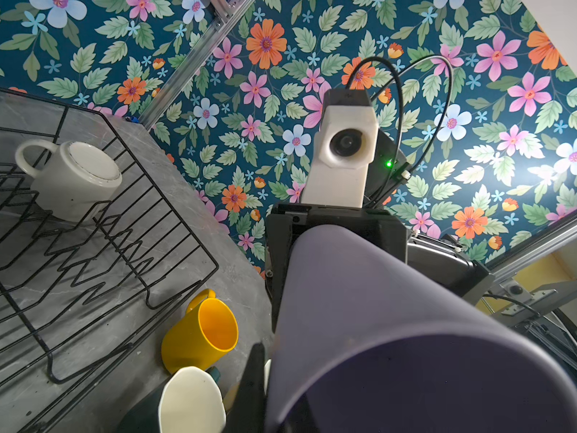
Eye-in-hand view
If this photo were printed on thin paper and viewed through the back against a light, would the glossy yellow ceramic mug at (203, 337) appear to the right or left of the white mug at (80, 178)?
left

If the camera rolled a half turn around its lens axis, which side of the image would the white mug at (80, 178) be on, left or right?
right

